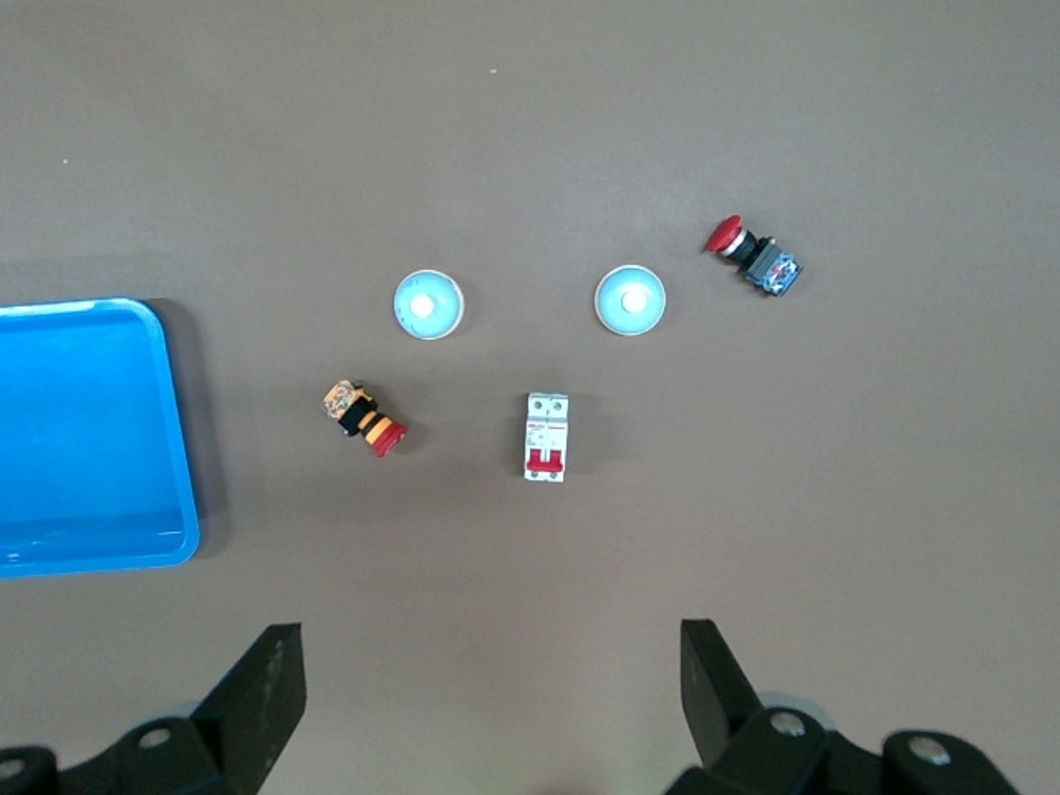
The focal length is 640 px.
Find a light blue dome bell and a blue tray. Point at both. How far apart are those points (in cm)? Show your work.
Light blue dome bell: pixel (428, 298), depth ≈ 56.2 cm
Blue tray: pixel (96, 497), depth ≈ 64.7 cm
Difference across the image ≈ 39.9 cm
Depth difference = 64.7 − 56.2 = 8.5 cm
Total distance = √(difference across the image² + depth difference²) = √(39.9² + 8.5²) = 40.8 cm
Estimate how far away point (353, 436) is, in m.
0.599
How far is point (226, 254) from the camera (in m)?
0.600
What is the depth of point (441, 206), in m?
0.587
